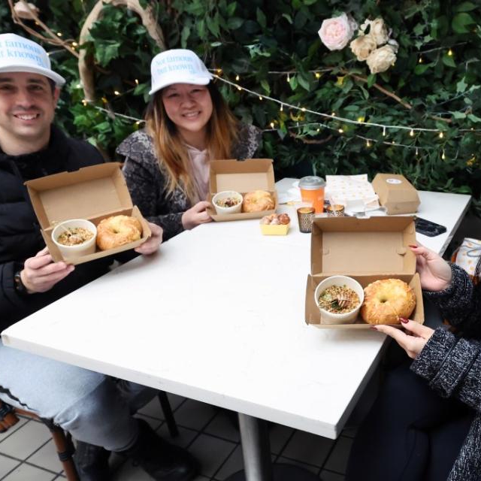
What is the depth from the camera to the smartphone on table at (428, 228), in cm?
179.9
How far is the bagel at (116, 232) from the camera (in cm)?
158.8
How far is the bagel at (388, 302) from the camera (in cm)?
121.6
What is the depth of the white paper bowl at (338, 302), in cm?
125.0
